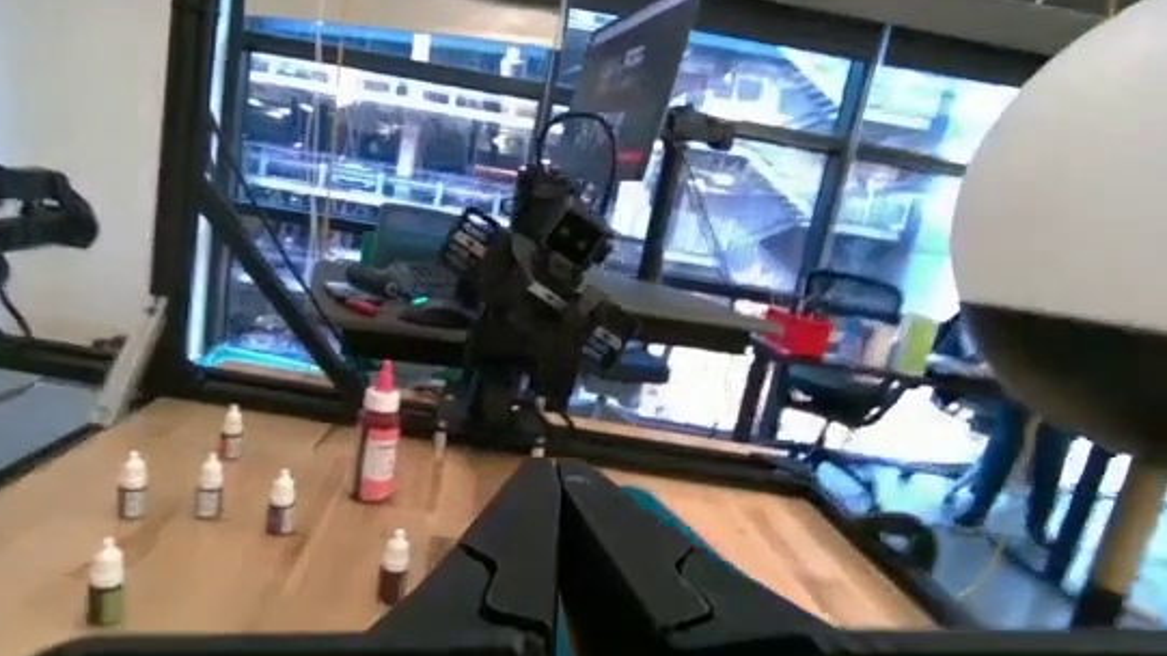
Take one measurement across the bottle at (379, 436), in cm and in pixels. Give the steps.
Physical size ≈ 12.0 cm
Endpoints: (374, 502), (386, 360)
Apparent size = √((386 − 374)² + (502 − 360)²) = 143 px
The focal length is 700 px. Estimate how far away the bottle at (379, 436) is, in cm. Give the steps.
Distance from the camera = focal length × physical size / apparent size = 700 × 12.0 / 143 = 58.7 cm
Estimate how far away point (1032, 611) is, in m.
2.518
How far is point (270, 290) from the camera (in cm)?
74.0
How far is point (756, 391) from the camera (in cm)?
296.8
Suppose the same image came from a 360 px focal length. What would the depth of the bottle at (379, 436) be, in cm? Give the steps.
Distance from the camera = focal length × physical size / apparent size = 360 × 12.0 / 143 = 30.2 cm
